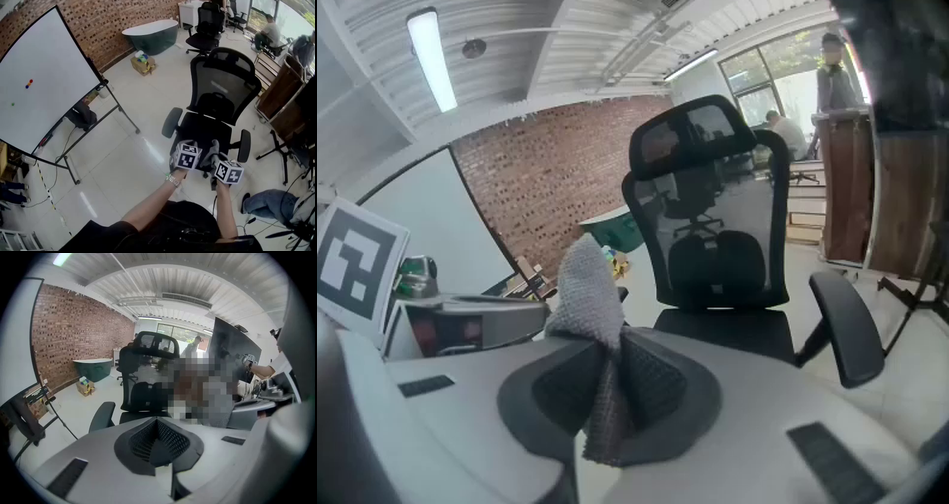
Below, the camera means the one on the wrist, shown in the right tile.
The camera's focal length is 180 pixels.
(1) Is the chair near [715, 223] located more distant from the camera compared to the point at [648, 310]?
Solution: no
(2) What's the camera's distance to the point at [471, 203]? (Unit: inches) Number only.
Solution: 29.1
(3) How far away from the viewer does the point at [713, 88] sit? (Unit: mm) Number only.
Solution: 2522
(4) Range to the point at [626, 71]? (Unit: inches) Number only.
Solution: 79.1
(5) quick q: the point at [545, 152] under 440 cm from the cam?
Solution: yes
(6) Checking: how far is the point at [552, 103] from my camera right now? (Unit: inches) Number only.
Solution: 78.2
